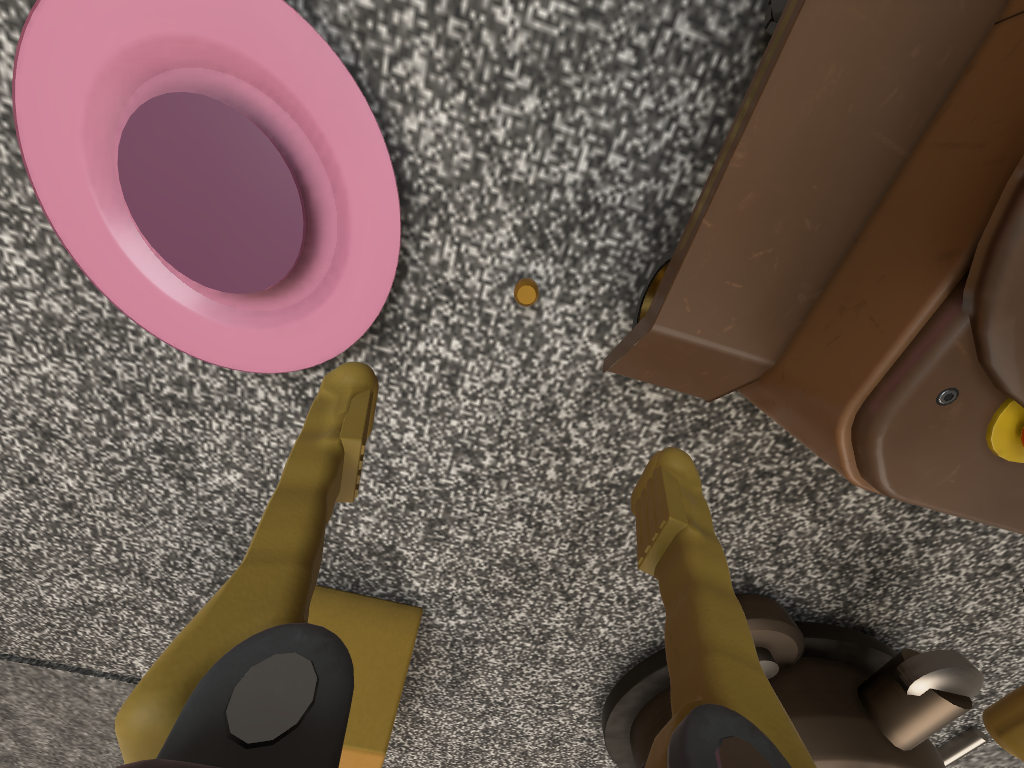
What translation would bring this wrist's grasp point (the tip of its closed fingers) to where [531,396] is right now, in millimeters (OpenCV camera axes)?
(20, -7, 242)

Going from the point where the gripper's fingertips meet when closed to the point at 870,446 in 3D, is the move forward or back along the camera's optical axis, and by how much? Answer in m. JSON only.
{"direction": "forward", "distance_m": 0.034}

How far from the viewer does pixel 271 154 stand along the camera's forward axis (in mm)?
274

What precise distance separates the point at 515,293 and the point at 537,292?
19mm

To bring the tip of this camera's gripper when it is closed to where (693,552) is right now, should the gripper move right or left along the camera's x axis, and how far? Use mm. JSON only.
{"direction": "right", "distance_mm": 46}

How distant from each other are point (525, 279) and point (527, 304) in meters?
0.024

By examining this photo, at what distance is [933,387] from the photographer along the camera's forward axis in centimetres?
15.2

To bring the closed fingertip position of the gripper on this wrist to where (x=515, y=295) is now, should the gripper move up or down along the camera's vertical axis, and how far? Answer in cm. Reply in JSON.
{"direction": "up", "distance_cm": 9.6}

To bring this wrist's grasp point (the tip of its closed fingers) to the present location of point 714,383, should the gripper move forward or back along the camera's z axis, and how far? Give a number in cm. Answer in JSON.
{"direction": "forward", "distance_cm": 12.2}

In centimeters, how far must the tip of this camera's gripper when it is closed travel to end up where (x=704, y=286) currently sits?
14.9

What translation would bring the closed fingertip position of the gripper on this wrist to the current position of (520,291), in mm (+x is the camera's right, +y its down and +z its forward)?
(7, -99, 172)

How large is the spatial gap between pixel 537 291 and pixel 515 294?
19 millimetres

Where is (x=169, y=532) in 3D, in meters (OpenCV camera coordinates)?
(-0.448, 0.194, 0.470)

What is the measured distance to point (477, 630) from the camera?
53.3cm

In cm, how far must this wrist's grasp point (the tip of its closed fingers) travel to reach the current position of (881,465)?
17.9

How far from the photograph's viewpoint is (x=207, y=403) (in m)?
0.390

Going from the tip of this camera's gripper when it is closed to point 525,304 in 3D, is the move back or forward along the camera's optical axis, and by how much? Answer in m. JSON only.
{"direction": "forward", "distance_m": 0.176}

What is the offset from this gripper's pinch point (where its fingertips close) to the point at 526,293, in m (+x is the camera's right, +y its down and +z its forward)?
(0.012, -0.097, 0.172)

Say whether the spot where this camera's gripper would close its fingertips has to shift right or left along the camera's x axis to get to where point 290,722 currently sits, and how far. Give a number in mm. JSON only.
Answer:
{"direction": "left", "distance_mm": 26}

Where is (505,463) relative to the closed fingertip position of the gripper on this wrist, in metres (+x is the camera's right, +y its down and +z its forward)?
(-0.008, 0.071, 0.277)
